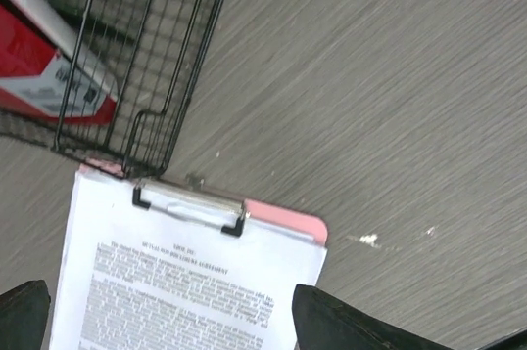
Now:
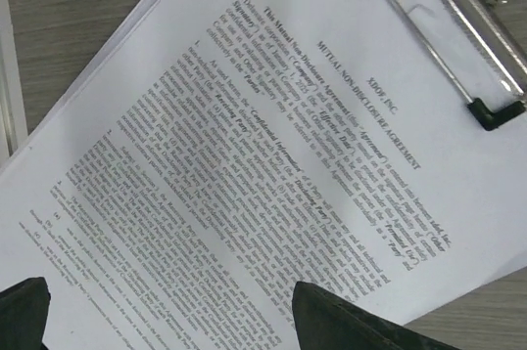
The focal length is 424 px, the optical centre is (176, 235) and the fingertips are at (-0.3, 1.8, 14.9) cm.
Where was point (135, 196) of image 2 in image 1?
out of view
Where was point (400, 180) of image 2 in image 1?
[224, 283]
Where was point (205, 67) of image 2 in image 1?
[103, 284]
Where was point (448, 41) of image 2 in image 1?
[191, 211]
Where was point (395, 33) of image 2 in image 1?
[168, 221]
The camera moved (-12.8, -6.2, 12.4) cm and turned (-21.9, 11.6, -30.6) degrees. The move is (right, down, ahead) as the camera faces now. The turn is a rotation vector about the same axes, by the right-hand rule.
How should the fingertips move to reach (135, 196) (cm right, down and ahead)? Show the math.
Match in image 1: out of view, so can't triangulate
Depth by eye ~ 25.3 cm
Right of the camera = (x - centre x) * depth / focal length = (135 - 176) * 25.3 / 424 = -2.4 cm
Down from the camera = (y - centre y) * depth / focal length = (196 - 235) * 25.3 / 424 = -2.3 cm
From the fingertips = (right, down, depth) - fingertips = (-2.4, -2.3, 25.3) - (-0.3, 1.8, 14.9) = (-2.1, -4.1, 10.4) cm
If I closed now, would that point be between the fingertips? no
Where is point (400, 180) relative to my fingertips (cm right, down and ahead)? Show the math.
Match in image 1: (224, 283)
Lens distortion: small
Corrected for the turn = (224, 283) rotated by (21.9, -11.6, 30.6) degrees = (153, 121)
Parallax in x = 153 - 400 = -247 px
Pixels from centre = 153 - 176 = -23 px
Depth = (focal length * move right - pixels from centre * move ahead) / parallax = (424 * (-12.8) - (-23) * 12.4) / (-247) = (-5427.2 - (-285.2)) / (-247) = -5142 / (-247) = 20.8 cm
Right of the camera = (x - centre x) * depth / focal length = (400 - 176) * 20.8 / 424 = 11.0 cm
Down from the camera = (y - centre y) * depth / focal length = (180 - 235) * 20.8 / 424 = -2.7 cm
From the fingertips = (right, down, depth) - fingertips = (11.0, -2.7, 20.8) - (-0.3, 1.8, 14.9) = (11.3, -4.5, 5.9) cm
If I closed now, would that point be between the fingertips? no
